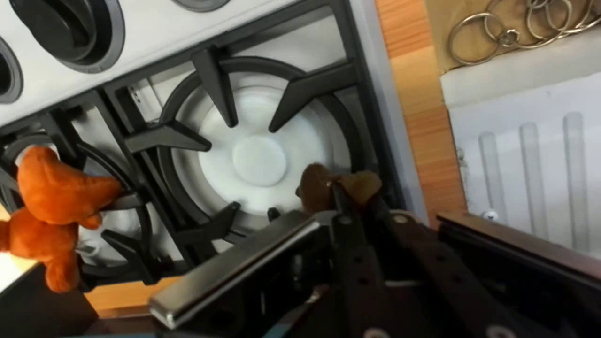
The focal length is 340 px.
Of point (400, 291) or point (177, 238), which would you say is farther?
point (177, 238)

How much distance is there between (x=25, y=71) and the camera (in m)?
0.203

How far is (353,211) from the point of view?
130 millimetres

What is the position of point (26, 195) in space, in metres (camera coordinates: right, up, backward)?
(-0.148, -0.015, -0.187)

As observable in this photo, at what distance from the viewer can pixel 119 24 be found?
17.6 centimetres

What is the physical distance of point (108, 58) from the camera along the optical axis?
0.611 feet

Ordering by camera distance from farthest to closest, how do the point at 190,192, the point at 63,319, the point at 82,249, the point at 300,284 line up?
1. the point at 63,319
2. the point at 82,249
3. the point at 190,192
4. the point at 300,284

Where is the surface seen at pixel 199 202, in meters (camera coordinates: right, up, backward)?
(-0.062, -0.020, -0.212)

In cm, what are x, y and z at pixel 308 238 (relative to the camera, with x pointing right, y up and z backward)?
(0.3, -2.4, -11.8)

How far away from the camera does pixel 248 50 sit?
16.7 cm

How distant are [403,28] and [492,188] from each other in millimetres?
98

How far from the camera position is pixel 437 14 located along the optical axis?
233 millimetres

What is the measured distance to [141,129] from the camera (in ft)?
0.647

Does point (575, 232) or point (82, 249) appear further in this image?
point (82, 249)

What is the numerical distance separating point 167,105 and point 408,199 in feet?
0.450

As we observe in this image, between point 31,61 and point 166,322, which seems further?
point 31,61

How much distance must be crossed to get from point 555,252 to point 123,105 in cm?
20.4

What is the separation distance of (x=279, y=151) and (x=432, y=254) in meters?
0.102

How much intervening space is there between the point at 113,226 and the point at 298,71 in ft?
0.561

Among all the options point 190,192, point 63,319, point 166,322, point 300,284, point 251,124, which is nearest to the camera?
point 166,322

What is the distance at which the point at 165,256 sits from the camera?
24.7 centimetres

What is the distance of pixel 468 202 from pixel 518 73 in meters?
0.074

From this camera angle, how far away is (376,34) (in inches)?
6.20
